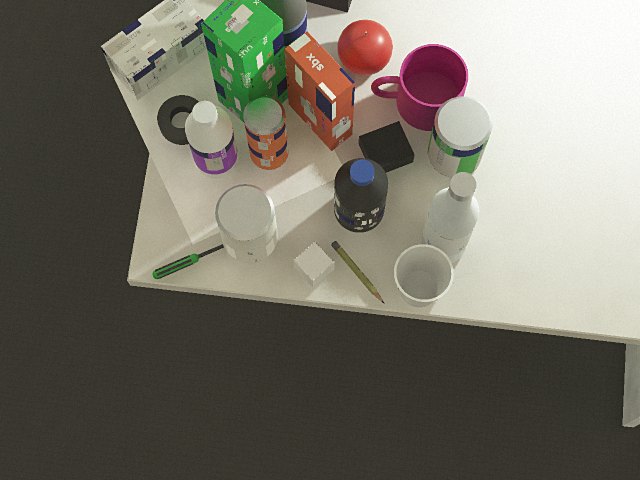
Across, is the can seen at (266, 132) bigger than 0.08 m? -> no
